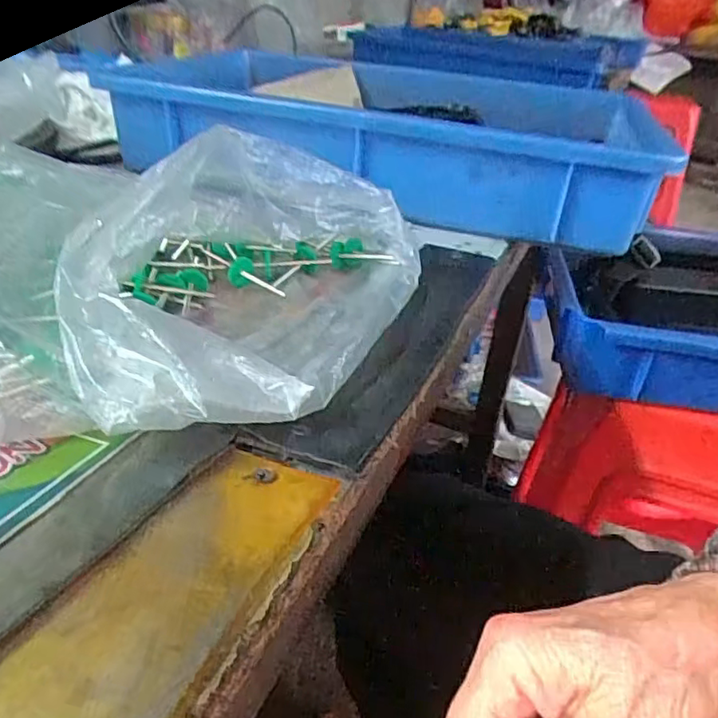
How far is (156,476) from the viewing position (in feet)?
0.691

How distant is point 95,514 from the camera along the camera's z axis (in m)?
0.198

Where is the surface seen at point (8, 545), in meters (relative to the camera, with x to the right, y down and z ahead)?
(-0.105, 0.056, 0.186)

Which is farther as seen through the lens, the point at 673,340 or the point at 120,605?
the point at 673,340

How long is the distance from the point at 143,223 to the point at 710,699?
28.5 cm

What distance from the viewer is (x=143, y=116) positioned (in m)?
0.520

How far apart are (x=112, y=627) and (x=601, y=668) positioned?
14.9cm

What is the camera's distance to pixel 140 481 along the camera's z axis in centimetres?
20.9

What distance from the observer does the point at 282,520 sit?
0.206 m

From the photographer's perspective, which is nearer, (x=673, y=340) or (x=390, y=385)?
(x=390, y=385)

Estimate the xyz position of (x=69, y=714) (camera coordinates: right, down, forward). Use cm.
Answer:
(-6.9, 8.5, 14.8)

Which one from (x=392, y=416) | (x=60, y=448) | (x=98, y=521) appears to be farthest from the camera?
(x=392, y=416)

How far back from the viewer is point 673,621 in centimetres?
20.0

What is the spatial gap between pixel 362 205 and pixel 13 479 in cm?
24.2

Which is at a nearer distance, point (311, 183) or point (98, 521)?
point (98, 521)

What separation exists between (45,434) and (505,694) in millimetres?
186

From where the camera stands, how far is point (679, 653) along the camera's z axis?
0.637 ft

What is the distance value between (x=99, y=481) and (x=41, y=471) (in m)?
0.022

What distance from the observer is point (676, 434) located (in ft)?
1.767

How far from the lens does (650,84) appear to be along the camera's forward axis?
2065 mm

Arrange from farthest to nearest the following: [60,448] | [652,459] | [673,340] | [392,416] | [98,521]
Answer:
[652,459]
[673,340]
[392,416]
[60,448]
[98,521]

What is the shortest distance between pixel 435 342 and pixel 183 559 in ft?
0.544

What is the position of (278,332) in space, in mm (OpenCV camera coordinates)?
(-40, -13, 304)
